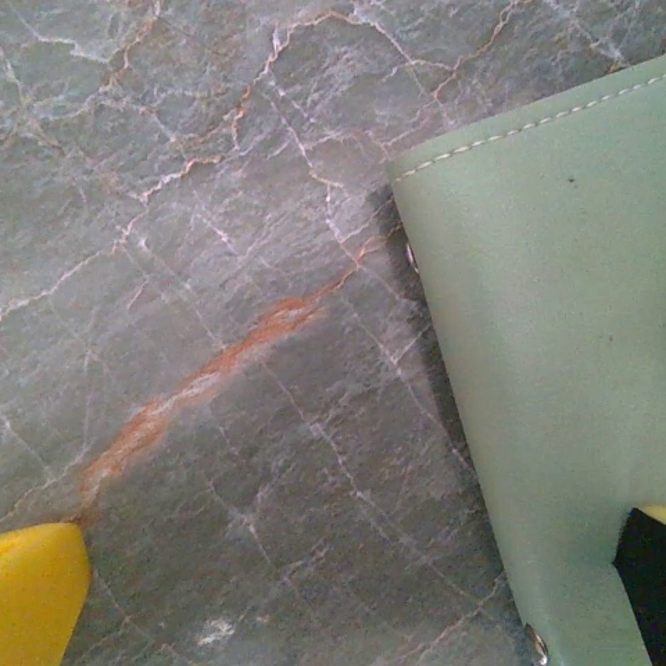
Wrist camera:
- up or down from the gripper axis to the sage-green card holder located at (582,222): up
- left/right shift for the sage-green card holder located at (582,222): right: 4 centimeters
